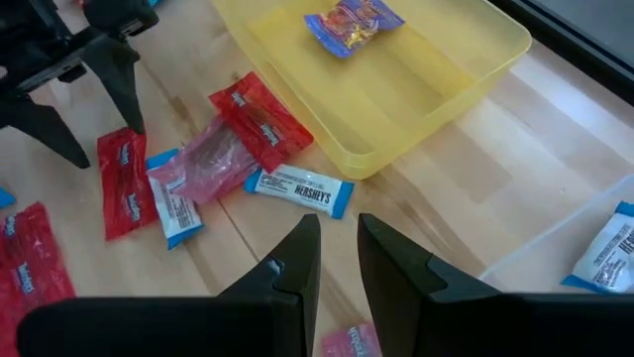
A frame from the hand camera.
### Robot, how far are your fingertips from the red candy packet @ 36,286? (in mm) Number only.
293

### Please find the distance between the purple packet @ 344,29 and the gripper's fingertips. (in mm) Number only.
287

